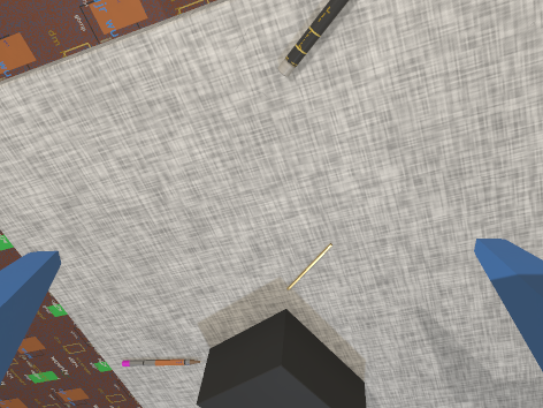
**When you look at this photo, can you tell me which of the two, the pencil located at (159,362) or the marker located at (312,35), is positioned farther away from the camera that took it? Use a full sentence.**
Of the pencil located at (159,362) and the marker located at (312,35), the one farther from the camera is the pencil.

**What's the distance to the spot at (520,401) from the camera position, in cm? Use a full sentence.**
Looking through the camera, the spot at (520,401) is about 61.3 cm away.

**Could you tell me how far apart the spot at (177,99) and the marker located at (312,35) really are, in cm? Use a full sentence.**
The spot at (177,99) and the marker located at (312,35) are 13.3 cm apart.

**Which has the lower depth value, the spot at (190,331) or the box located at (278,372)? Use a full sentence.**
Between the spot at (190,331) and the box located at (278,372), the lens is nearest to the box located at (278,372).

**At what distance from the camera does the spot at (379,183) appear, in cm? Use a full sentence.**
The camera sees the spot at (379,183) at a depth of 45.4 cm.

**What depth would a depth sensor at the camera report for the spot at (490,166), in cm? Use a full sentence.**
The estimated depth of the spot at (490,166) from the camera is 43.4 cm.

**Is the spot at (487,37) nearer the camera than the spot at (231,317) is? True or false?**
true

